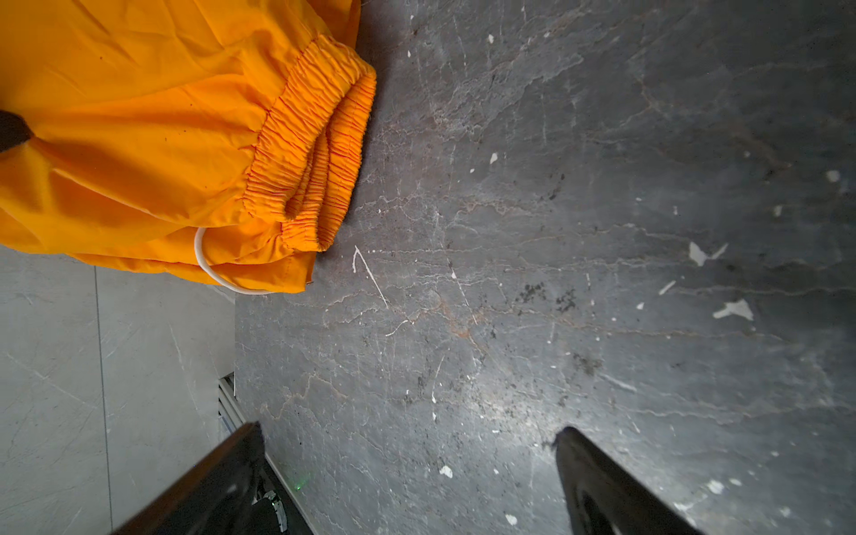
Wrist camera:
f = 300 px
(1) Is the orange fabric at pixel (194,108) at a distance of less than 4 inches from the tips of the gripper fingers? (yes/no)
Solution: No.
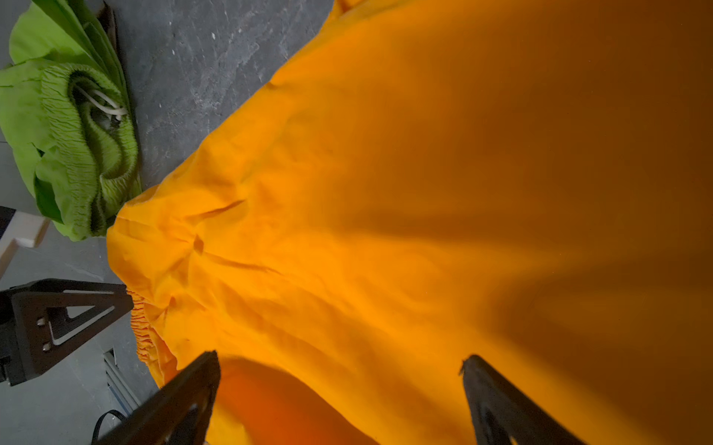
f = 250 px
(2) Is the drawstring at pixel (117,112) at a distance of less than 7 inches from the tips of the gripper fingers? (yes/no)
Solution: No.
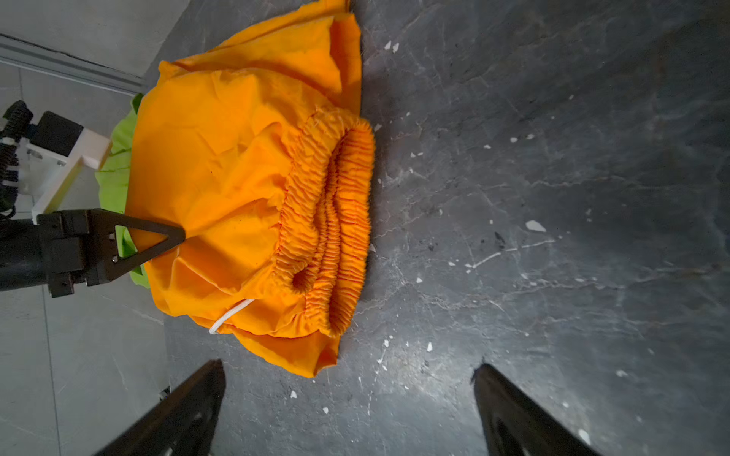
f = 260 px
(3) Is the orange fabric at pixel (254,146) at a distance of less than 4 inches from the tips of the gripper fingers? (yes/no)
Solution: No.
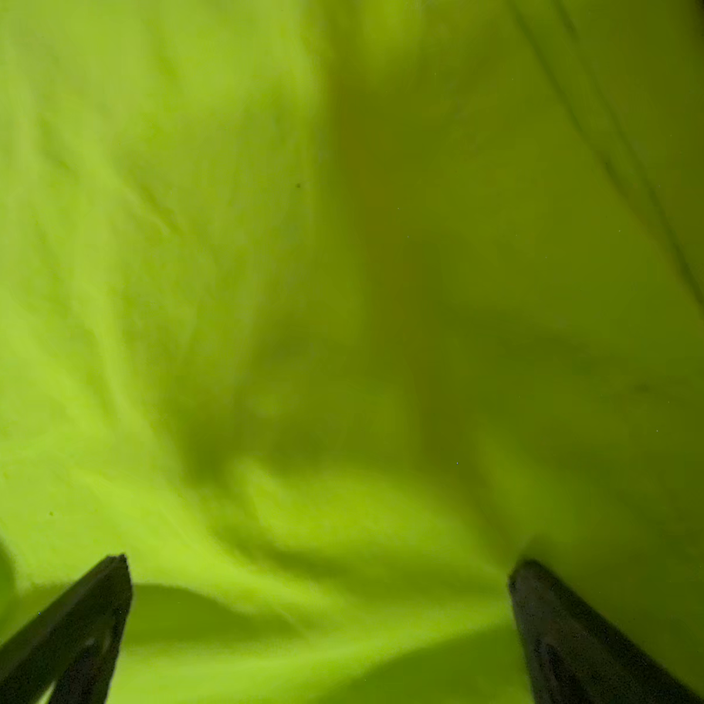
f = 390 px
(4) Is the green cloth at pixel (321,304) at a distance of less than 2 inches from the tips of the gripper fingers? (yes/no)
Solution: No.
